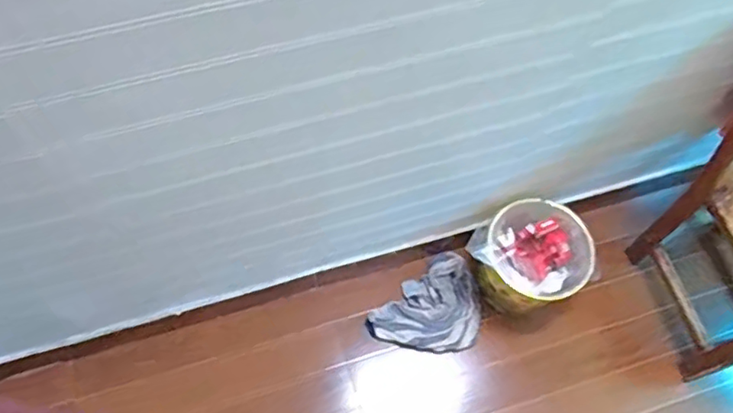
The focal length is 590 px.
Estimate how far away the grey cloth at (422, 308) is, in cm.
141.6
